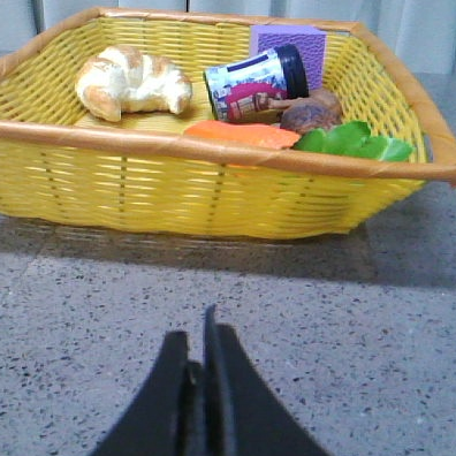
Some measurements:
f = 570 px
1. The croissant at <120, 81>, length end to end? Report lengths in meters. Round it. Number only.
0.09
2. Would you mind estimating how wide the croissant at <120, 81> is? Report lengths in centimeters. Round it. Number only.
5
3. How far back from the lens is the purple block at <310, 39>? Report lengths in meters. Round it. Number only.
0.49
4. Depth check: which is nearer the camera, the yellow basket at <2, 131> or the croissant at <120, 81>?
yellow basket
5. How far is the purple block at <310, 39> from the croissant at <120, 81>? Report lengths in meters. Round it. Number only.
0.17
